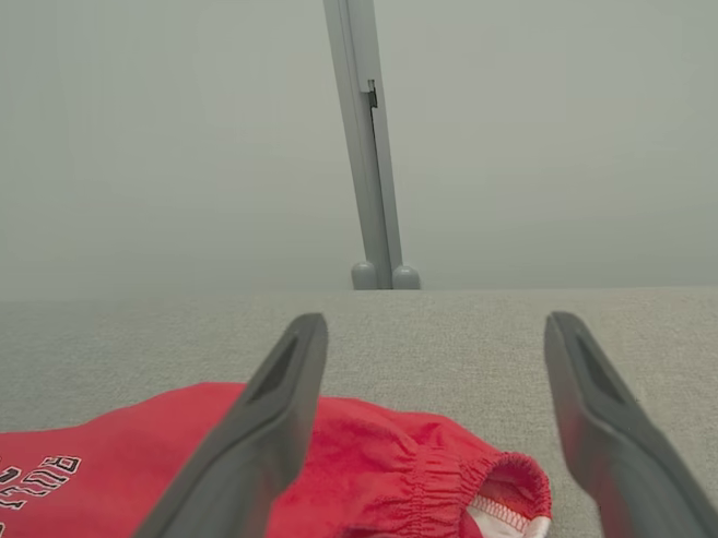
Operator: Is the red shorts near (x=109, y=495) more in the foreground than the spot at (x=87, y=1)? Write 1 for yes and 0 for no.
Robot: 1
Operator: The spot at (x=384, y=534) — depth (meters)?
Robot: 0.185
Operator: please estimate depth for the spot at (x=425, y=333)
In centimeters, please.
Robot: 40.7
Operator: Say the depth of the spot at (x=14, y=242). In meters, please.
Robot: 0.956
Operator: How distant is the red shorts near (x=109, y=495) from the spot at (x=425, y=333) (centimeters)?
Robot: 23.1
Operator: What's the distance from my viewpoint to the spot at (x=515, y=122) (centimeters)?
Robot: 66.1
